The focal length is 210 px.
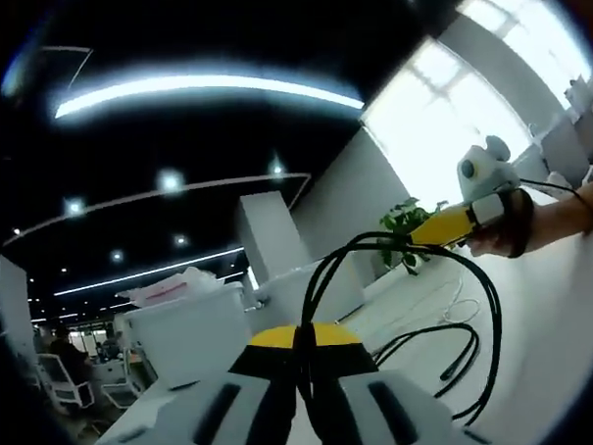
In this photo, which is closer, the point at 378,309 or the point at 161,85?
the point at 378,309

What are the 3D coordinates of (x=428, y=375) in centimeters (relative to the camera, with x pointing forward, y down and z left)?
(15.6, 18.4, -15.5)

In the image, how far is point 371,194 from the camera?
2931 mm

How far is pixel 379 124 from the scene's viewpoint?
2594 mm

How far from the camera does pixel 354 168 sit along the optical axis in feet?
10.282

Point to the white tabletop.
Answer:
(564, 327)

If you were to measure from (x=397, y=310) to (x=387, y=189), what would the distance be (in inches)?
98.65

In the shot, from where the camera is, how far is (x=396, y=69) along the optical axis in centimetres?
205.9

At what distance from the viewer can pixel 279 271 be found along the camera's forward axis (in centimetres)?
294.3

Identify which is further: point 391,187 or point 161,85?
point 391,187

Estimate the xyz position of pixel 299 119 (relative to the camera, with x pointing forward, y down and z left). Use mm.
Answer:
(2691, -1471, -30)

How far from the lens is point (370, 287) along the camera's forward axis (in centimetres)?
115.1

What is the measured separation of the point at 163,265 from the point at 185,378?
4.879 meters

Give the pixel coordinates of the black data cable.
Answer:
(494, 318)

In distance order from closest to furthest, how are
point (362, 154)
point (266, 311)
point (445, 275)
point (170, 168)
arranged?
1. point (445, 275)
2. point (266, 311)
3. point (170, 168)
4. point (362, 154)

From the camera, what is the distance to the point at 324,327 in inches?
3.88

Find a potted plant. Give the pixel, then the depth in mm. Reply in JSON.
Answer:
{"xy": [406, 224], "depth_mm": 862}

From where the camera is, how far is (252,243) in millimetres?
3238

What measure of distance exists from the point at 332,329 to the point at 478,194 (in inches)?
8.91

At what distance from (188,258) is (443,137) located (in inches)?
223.18
